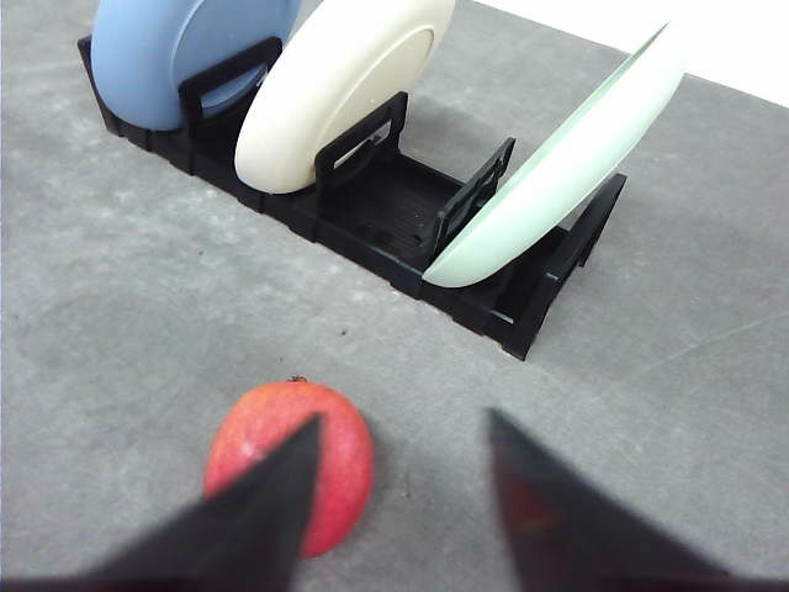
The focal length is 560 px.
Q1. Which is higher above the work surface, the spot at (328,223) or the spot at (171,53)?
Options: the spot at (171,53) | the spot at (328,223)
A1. the spot at (171,53)

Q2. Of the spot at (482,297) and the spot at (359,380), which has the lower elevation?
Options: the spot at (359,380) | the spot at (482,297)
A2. the spot at (359,380)

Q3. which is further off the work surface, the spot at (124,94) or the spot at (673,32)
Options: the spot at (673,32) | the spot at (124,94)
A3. the spot at (673,32)

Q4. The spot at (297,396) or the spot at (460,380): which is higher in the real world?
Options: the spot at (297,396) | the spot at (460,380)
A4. the spot at (297,396)

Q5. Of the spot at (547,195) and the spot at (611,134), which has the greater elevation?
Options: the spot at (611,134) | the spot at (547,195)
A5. the spot at (611,134)

